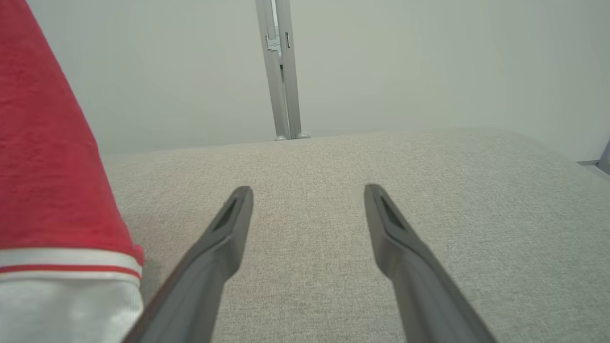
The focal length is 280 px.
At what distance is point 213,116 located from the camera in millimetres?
771

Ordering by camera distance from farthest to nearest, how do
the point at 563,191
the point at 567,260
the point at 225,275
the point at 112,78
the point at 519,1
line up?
the point at 112,78 → the point at 519,1 → the point at 563,191 → the point at 567,260 → the point at 225,275

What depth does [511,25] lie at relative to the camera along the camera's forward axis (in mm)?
664

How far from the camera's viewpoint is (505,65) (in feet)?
2.326

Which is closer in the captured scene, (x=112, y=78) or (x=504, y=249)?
(x=504, y=249)

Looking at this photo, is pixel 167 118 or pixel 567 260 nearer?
pixel 567 260

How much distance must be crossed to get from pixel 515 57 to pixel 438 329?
871 millimetres

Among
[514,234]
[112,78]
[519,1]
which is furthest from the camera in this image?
[112,78]

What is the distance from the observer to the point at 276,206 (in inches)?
11.94

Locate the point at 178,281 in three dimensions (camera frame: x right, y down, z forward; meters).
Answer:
(-0.030, 0.026, 0.066)

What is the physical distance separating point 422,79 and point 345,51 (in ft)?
0.696

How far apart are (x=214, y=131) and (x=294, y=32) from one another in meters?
0.346

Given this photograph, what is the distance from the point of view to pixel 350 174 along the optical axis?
0.351 m

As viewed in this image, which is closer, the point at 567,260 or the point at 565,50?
the point at 567,260

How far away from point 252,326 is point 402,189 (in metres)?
0.208

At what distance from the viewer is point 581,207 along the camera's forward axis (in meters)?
0.278

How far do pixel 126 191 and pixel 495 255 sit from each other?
1.348ft

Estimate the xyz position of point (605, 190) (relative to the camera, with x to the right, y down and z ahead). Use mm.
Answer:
(329, 21, 302)

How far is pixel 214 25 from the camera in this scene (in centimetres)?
65.8

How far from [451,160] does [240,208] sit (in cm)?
34.6

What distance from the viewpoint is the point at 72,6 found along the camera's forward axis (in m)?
0.627

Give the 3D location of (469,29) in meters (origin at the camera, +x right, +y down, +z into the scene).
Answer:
(0.393, -0.341, 0.671)

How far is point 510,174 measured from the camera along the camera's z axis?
33.5 centimetres
